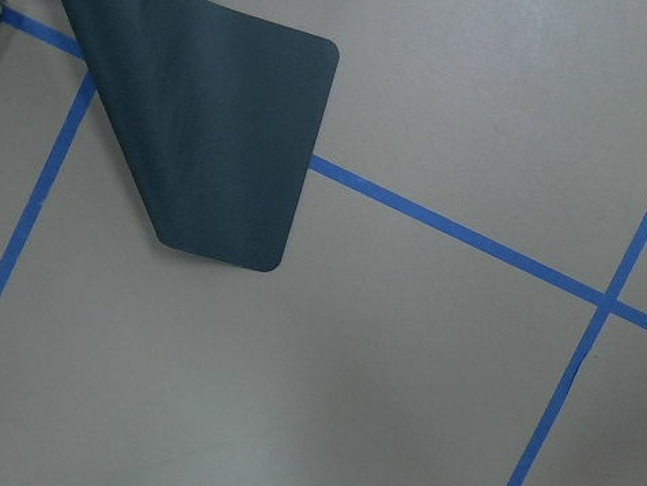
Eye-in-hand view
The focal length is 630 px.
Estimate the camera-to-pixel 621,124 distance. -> 44.8cm, roughly.
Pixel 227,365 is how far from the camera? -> Its depth is about 44.3cm.
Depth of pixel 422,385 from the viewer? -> 45.7cm.
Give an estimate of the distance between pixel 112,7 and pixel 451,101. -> I get 23.3cm.
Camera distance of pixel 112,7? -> Somewhere near 38.9cm.
